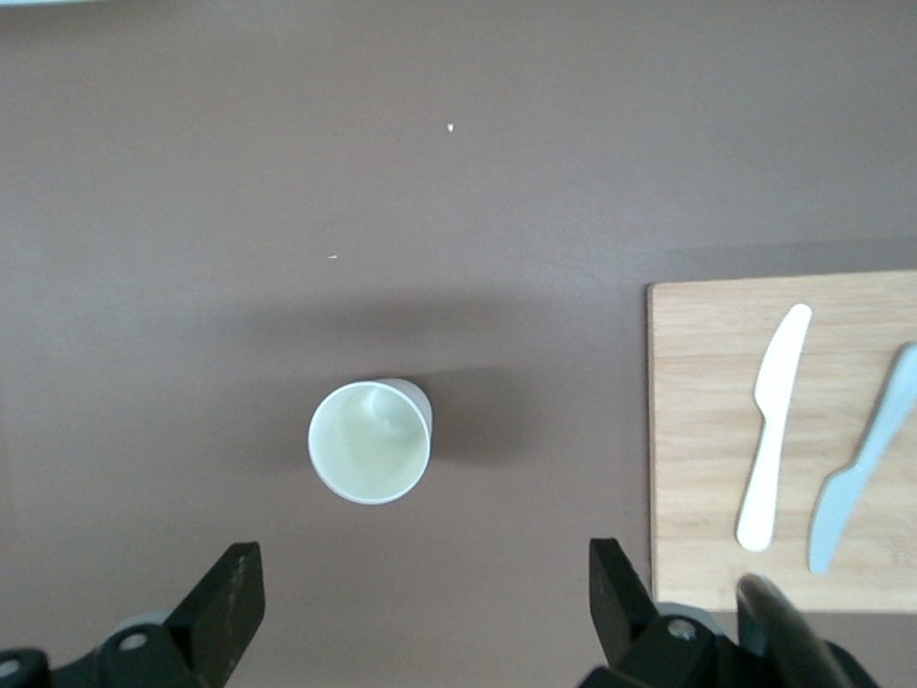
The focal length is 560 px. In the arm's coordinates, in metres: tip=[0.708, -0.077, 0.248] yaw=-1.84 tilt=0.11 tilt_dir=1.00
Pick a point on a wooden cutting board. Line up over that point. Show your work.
Wooden cutting board: pixel (711, 328)
Spot straight below the gripper: (480, 399)
Error right in the picture ≈ 0.160 m
Error up in the picture ≈ 0.051 m
Picture right, in the arm's axes = (cos(yaw), sin(yaw)) = (cos(-1.84), sin(-1.84)) = (-0.266, -0.964)
Picture up, in the arm's axes = (-sin(yaw), cos(yaw)) = (0.964, -0.266)
Move = error right × picture right + error up × picture up = 0.160 × (-0.266, -0.964) + 0.051 × (0.964, -0.266) = (0.007, -0.168) m
Goal = tip + move = (0.708, -0.077) + (0.007, -0.168) = (0.715, -0.245) m
Length of the move = √(0.007² + (-0.168)²) = 0.168 m
Lined up before moving (within 0.02 m)? 0.168 ≥ 0.02, so no
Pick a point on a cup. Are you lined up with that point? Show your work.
Cup: pixel (370, 429)
Spot straight below the gripper: (480, 399)
Error right in the picture ≈ -0.080 m
Error up in the picture ≈ -0.021 m
Picture right, in the arm's axes = (cos(yaw), sin(yaw)) = (cos(-1.84), sin(-1.84)) = (-0.266, -0.964)
Picture up, in the arm's axes = (-sin(yaw), cos(yaw)) = (0.964, -0.266)
Move = error right × picture right + error up × picture up = -0.080 × (-0.266, -0.964) + (-0.021) × (0.964, -0.266) = (0.001, 0.083) m
Goal = tip + move = (0.708, -0.077) + (0.001, 0.083) = (0.709, 0.006) m
Length of the move = √(0.001² + 0.083²) = 0.083 m
Lined up (within 0.02 m)? 0.083 ≥ 0.02, so no
